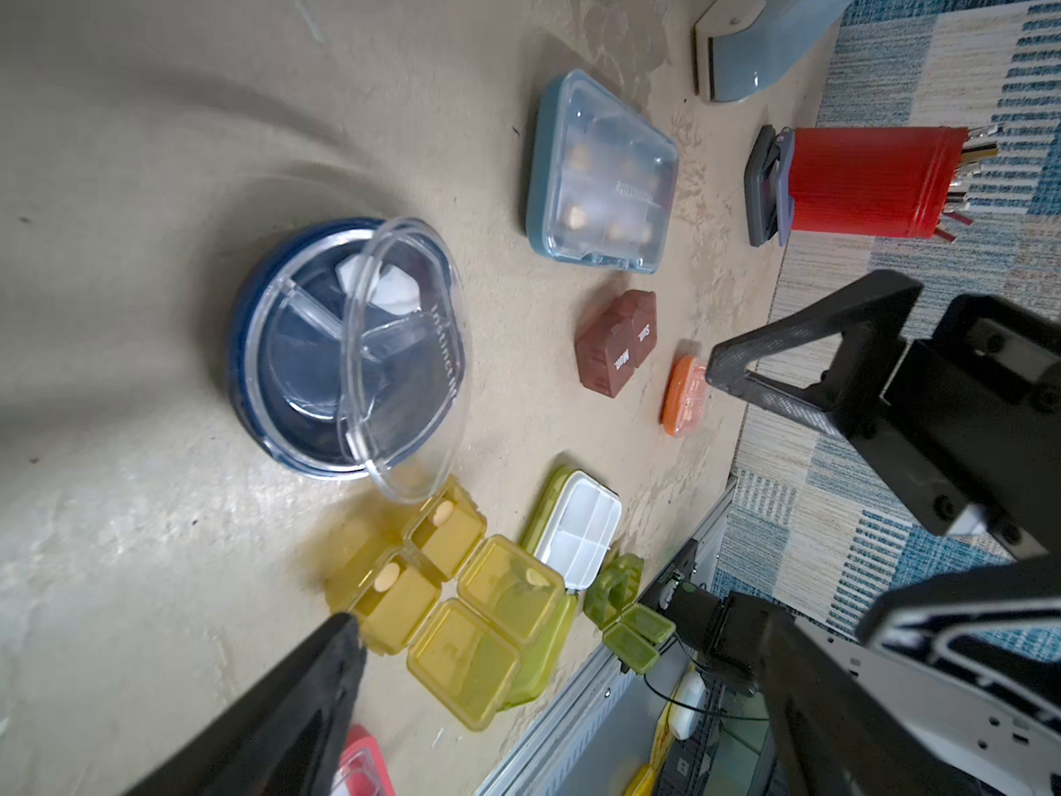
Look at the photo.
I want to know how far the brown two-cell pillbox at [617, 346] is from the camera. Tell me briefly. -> 24.2 cm.
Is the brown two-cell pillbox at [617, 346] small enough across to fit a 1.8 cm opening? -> no
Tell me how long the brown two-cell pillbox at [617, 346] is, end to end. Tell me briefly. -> 6.4 cm end to end.
